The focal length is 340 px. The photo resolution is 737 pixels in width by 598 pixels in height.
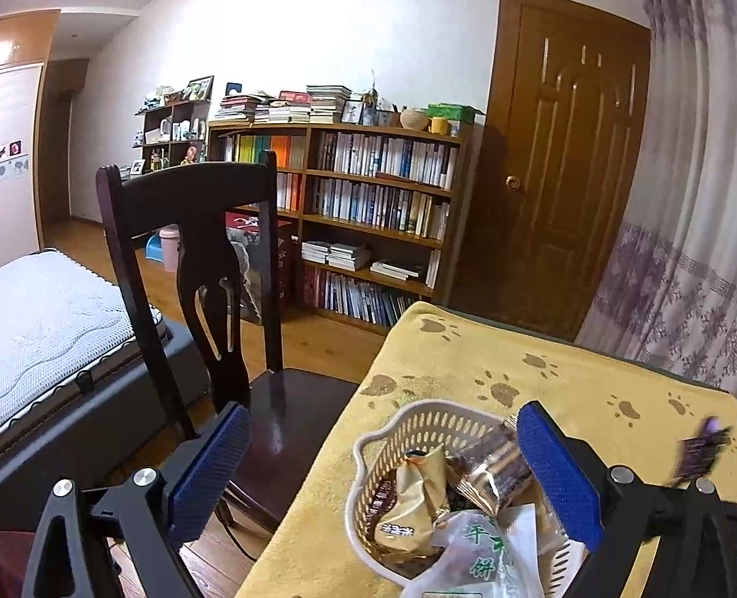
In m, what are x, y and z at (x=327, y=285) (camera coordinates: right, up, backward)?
(-0.235, 0.078, -1.951)

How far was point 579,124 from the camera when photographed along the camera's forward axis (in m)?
1.291

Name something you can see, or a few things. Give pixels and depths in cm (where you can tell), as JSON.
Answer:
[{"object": "book-filled wooden bookshelf", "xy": [378, 210], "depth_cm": 171.6}, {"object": "brown panelled door", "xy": [565, 182], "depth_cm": 143.5}, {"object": "yellow cloth", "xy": [575, 386], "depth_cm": 41.5}, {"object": "white mattress", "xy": [27, 337]}, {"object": "white basket", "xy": [384, 435], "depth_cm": 22.8}, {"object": "dark wooden chair", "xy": [192, 293], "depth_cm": 56.7}]

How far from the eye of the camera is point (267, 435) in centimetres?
65.2

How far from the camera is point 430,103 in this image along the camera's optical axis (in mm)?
1538

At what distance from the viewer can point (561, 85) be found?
1247mm

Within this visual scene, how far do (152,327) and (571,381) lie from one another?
658 millimetres

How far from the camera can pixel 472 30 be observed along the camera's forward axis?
51.38 inches

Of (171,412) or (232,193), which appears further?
(232,193)

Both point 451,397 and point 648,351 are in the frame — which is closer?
point 451,397

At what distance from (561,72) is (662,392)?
63.87 inches

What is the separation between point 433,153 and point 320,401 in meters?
1.267

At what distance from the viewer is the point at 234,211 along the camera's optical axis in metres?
1.987

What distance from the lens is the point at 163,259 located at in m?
2.334

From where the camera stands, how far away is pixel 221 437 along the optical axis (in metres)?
0.088

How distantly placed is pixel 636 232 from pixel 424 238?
3.398 feet

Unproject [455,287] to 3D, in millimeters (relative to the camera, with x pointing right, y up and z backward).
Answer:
(493, 69, -1876)

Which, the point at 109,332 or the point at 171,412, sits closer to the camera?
the point at 171,412
